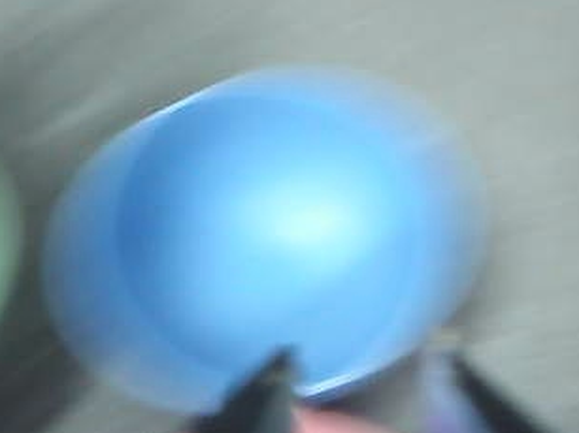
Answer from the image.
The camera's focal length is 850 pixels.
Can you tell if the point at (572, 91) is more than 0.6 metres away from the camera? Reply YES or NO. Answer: NO
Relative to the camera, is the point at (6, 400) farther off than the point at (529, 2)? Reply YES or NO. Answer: NO
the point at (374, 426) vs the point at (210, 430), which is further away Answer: the point at (374, 426)
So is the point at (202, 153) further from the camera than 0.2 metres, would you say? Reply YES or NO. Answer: YES
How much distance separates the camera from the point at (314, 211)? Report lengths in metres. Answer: 0.406 metres
